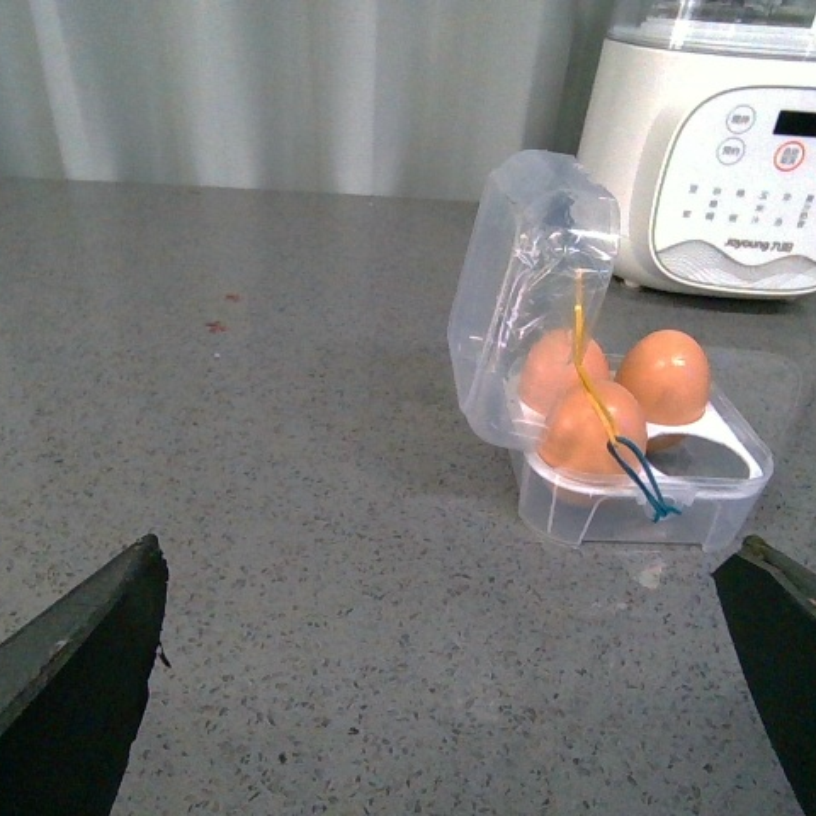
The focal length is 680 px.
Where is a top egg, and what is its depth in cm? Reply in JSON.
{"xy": [663, 369], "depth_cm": 29.6}
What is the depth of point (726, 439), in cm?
28.9
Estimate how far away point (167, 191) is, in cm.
72.6
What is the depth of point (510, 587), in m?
0.255
